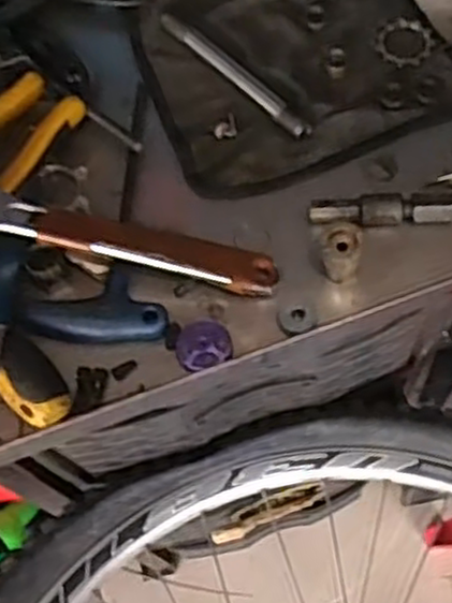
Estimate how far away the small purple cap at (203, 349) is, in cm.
50.0
